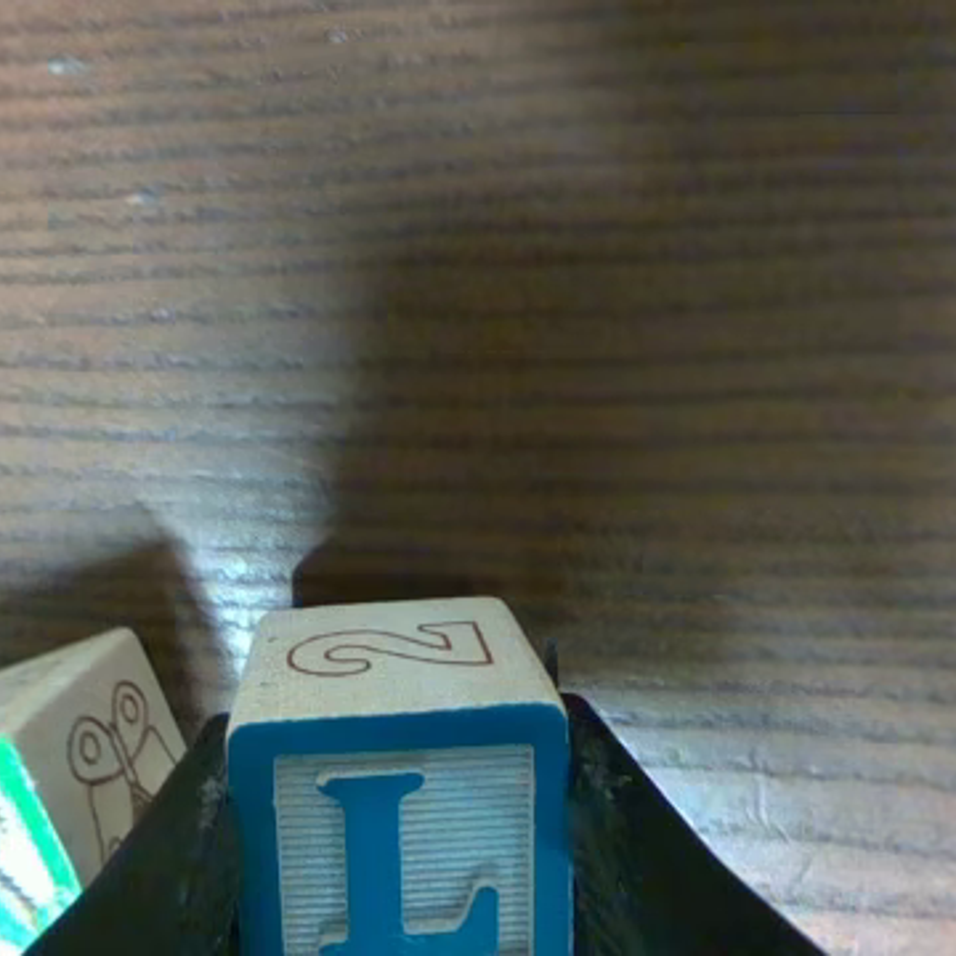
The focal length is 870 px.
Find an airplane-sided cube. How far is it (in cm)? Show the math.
Location: (397, 726)
Endpoints: (230, 780), (567, 775)
Size in pixels = √((567 − 230)² + (780 − 775)²) = 337 px
Real size ≈ 3.0 cm
Distance from the camera = focal length × real size ÷ size in pixels = 870 × 3.0 ÷ 337 = 7.7 cm
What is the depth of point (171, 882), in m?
0.063
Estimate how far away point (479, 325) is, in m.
0.101
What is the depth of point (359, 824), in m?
0.075
